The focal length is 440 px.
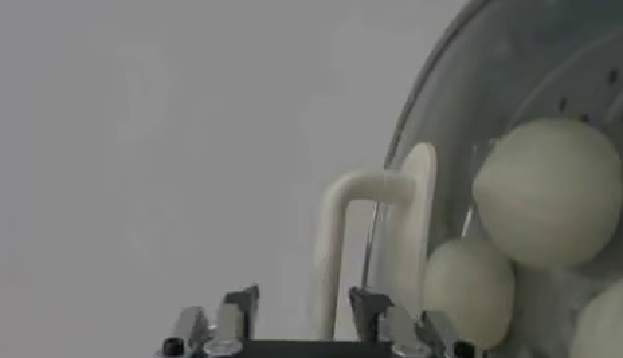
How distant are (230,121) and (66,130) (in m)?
0.184

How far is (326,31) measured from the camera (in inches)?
21.00

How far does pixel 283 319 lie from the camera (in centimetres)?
51.5

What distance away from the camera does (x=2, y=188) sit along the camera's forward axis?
1.539ft

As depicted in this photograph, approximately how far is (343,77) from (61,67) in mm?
325

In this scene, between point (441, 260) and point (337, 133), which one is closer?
point (441, 260)

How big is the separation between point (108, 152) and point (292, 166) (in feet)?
0.691

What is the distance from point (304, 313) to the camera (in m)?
0.521

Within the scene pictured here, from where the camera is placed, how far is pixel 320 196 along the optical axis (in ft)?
1.731

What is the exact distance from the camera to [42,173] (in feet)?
1.564

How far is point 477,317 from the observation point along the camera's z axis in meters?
0.293

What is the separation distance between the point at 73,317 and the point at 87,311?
1.7 cm

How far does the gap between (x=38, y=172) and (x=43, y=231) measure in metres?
0.066

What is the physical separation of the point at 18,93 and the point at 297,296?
394 millimetres

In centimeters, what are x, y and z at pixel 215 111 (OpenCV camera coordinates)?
(-11.2, -7.8, 51.1)

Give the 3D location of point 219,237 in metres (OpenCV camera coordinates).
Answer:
(-0.107, 0.068, 0.506)

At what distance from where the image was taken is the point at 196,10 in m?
0.512

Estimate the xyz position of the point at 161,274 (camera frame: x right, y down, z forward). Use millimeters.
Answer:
(-171, 109, 492)

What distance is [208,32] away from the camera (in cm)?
51.3

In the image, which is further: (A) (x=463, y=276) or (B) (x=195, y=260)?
(B) (x=195, y=260)

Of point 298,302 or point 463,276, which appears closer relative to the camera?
point 463,276
